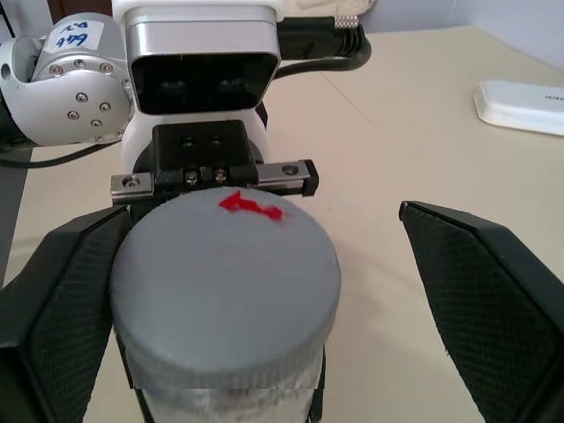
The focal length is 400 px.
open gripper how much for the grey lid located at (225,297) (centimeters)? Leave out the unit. 4.7
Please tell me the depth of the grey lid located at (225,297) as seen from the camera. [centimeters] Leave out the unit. 7.7
